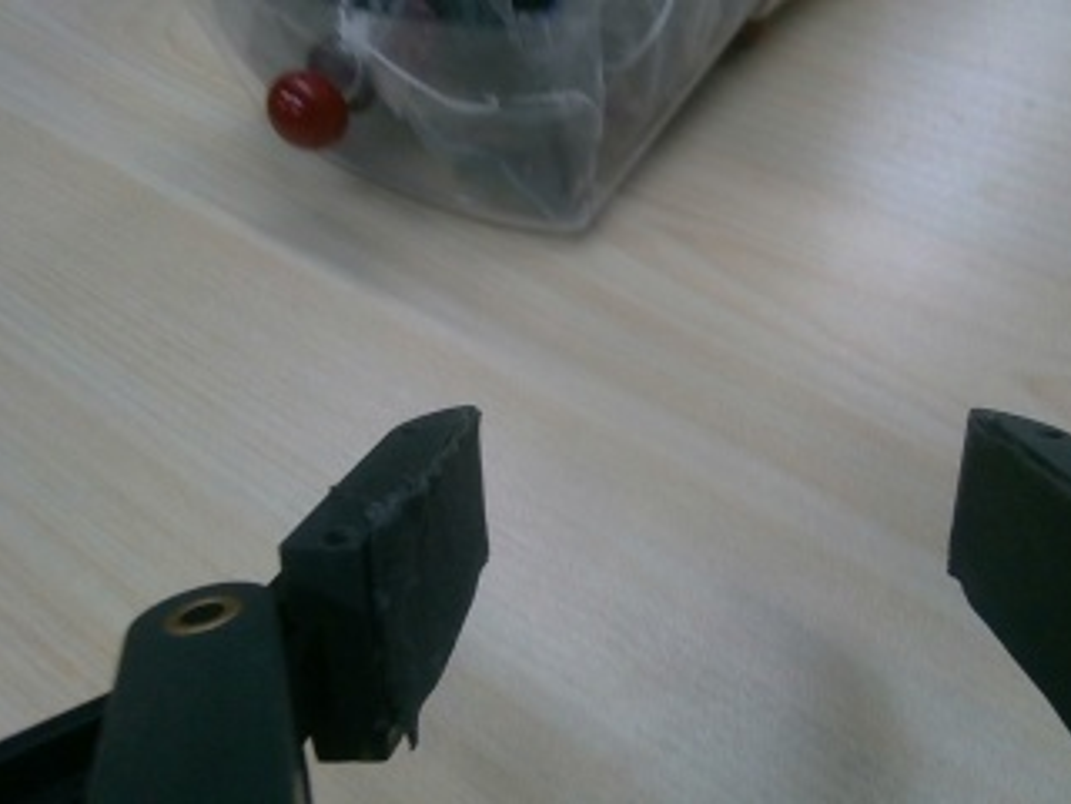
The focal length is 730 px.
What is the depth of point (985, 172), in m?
0.214
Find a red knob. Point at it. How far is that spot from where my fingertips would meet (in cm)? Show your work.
Where the fingertips would meet: at (708, 457), depth ≈ 11.2 cm
Red knob: at (306, 98), depth ≈ 16.2 cm
Forward = object depth − fingertip depth = 16.2 − 11.2 = 5.0 cm
Right of the fingertips ≈ -8.6 cm
Down from the fingertips ≈ -7.7 cm
Distance = √(forward² + right² + down²) = √(5.0² + (-8.6)² + (-7.7)²) = 12.6 cm
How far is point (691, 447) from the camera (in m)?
0.155
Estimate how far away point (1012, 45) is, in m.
0.259
